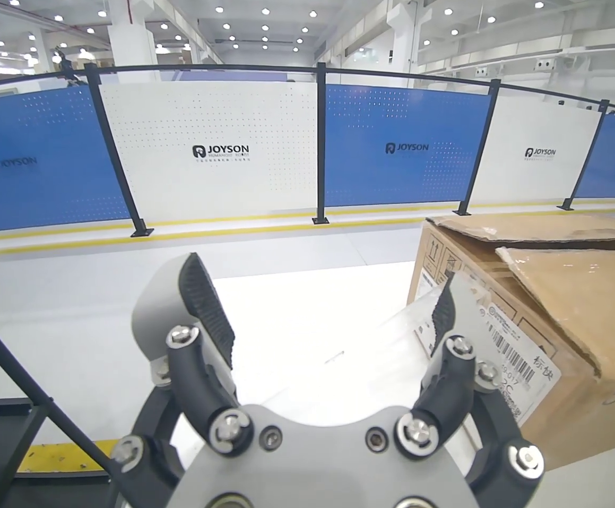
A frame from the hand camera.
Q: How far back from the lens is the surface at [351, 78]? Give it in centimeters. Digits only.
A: 184.6
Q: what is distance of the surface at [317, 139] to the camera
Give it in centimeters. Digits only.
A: 197.0
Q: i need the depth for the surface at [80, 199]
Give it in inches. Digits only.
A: 74.6
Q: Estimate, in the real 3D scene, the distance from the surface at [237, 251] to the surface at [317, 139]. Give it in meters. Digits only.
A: 1.045
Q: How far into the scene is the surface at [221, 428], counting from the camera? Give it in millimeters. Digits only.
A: 61
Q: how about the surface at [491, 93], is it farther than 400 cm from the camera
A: No
